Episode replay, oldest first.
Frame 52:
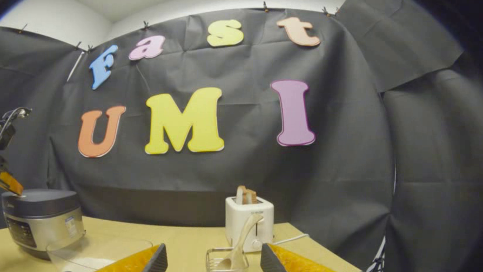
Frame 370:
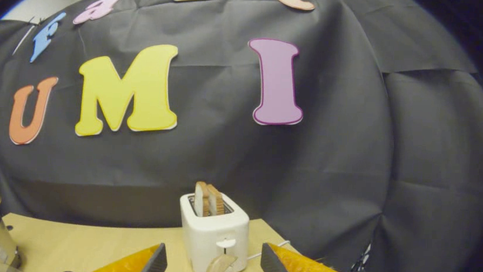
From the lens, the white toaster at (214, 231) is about 27.6 centimetres away.
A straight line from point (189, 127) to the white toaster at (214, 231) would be 30.8 centimetres long.
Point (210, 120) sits 49.4 centimetres from the camera.
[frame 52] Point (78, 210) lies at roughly 34.6 centimetres from the camera.
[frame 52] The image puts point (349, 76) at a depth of 74.4 centimetres.
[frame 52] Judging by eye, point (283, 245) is 46.7 centimetres from the camera.
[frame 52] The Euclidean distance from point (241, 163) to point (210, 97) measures 33.2 centimetres.
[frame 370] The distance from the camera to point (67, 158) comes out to 41.8 centimetres.
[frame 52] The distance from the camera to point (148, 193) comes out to 68.2 centimetres.
